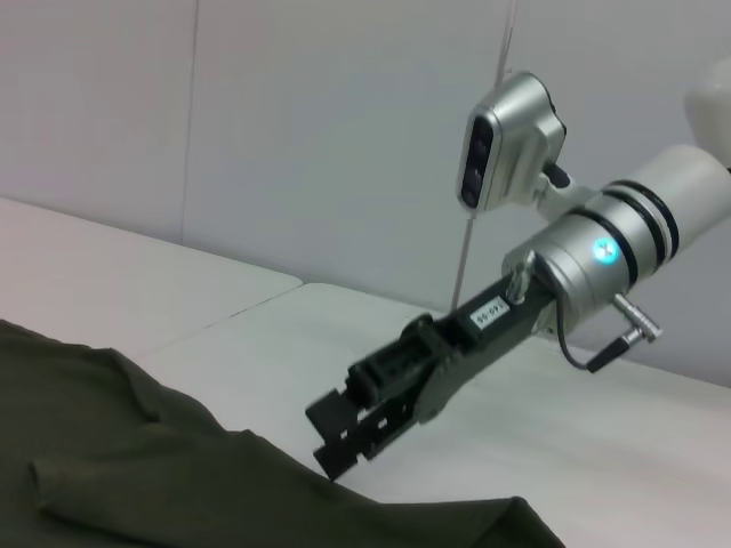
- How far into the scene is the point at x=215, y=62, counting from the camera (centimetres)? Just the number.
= 87
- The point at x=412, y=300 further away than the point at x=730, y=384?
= Yes
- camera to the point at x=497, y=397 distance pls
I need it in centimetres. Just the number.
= 60
